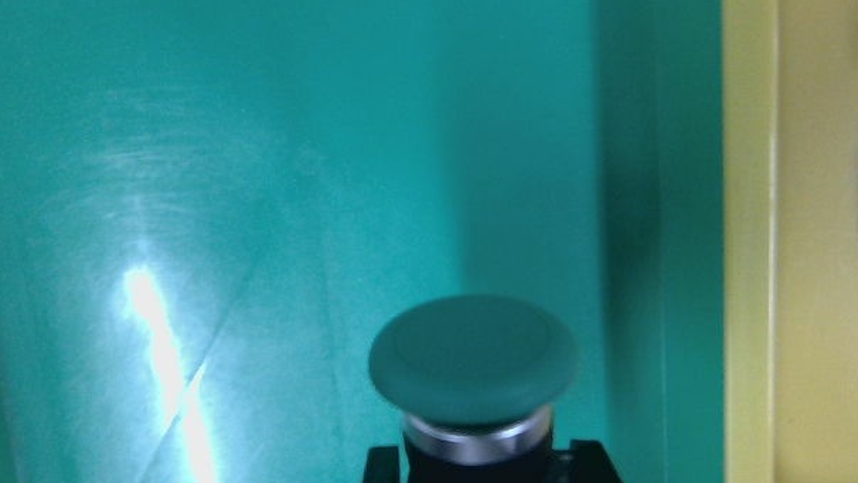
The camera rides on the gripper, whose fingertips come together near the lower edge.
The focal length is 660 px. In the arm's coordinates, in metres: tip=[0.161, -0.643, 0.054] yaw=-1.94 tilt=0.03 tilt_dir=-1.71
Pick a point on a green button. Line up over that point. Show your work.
Green button: pixel (475, 359)
Spot straight below the gripper: (483, 482)
Error right in the picture ≈ -0.004 m
Error up in the picture ≈ 0.038 m
Picture right, in the arm's axes = (cos(yaw), sin(yaw)) = (cos(-1.94), sin(-1.94)) = (-0.361, -0.933)
Picture up, in the arm's axes = (-sin(yaw), cos(yaw)) = (0.933, -0.361)
Move = error right × picture right + error up × picture up = -0.004 × (-0.361, -0.933) + 0.038 × (0.933, -0.361) = (0.037, -0.010) m
New position = tip + move = (0.161, -0.643) + (0.037, -0.010) = (0.198, -0.653) m
Length of the move = √(0.037² + (-0.010)²) = 0.038 m
Lined up before the move (within 0.02 m)? 0.038 ≥ 0.02, so no
